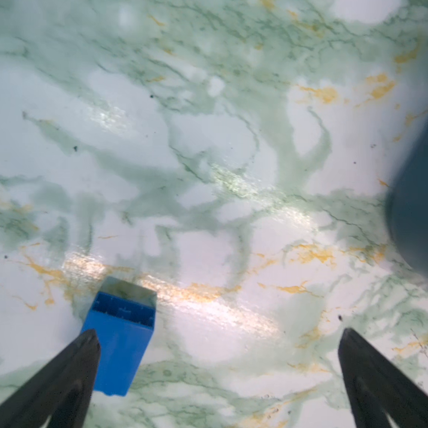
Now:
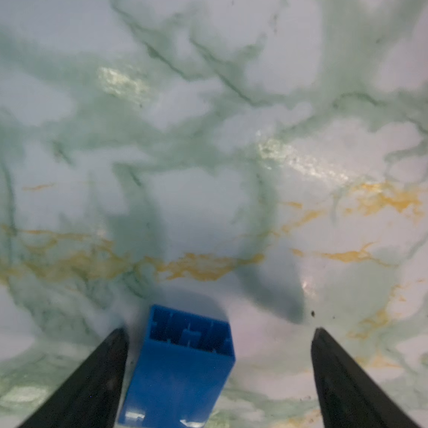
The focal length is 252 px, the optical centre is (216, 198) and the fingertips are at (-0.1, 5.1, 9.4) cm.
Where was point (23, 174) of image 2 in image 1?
[100, 229]
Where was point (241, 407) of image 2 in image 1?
[219, 404]
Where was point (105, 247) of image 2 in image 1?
[141, 277]
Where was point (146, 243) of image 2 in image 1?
[167, 275]
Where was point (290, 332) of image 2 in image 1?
[255, 342]
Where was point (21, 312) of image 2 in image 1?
[75, 321]
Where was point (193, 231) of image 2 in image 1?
[198, 268]
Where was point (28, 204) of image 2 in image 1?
[99, 247]
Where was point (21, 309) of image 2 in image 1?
[75, 319]
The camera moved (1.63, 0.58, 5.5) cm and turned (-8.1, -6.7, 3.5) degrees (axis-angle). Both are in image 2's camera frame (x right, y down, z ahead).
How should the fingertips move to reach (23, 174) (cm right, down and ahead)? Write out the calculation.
Match in image 1: (100, 229)
Lens distortion: small
Corrected for the turn = (100, 229) rotated by (8.1, 6.7, -3.5) degrees = (136, 198)
Parallax in x = 136 - 23 = 113 px
Pixels from centre = 136 - 216 = -80 px
Depth = (focal length * move right - pixels from centre * move ahead) / parallax = (252 * 1.63 - (-80) * 5.5) / 113 = (410.76 - (-440)) / 113 = 850.76 / 113 = 7.5 cm
Right of the camera = (x - centre x) * depth / focal length = (23 - 216) * 7.5 / 252 = -5.7 cm
Down from the camera = (y - centre y) * depth / focal length = (174 - 198) * 7.5 / 252 = -0.7 cm
Offset = (right, down, depth) - fingertips = (-5.7, -0.7, 7.5) - (-0.1, 5.1, 9.4) = (-5.6, -5.8, -1.9) cm
Would closing now pinch that exact spot? no
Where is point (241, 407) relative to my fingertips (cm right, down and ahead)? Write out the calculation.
Match in image 1: (219, 404)
Lens distortion: small
Corrected for the turn = (219, 404) rotated by (8.1, 6.7, -3.5) degrees = (257, 351)
Parallax in y = 351 - 407 = -56 px
Pixels from centre = 351 - 198 = 153 px
Depth = (focal length * move down - pixels from centre * move ahead) / parallax = (252 * 0.58 - 153 * 5.5) / (-56) = (146.16 - 841.5) / (-56) = -695.34 / (-56) = 12.4 cm
Right of the camera ≈ 1.2 cm
Down from the camera ≈ 9.7 cm
Offset = (right, down, depth) - fingertips = (1.2, 9.7, 12.4) - (-0.1, 5.1, 9.4) = (1.3, 4.6, 3.0) cm
Would closing now pinch that exact spot? no
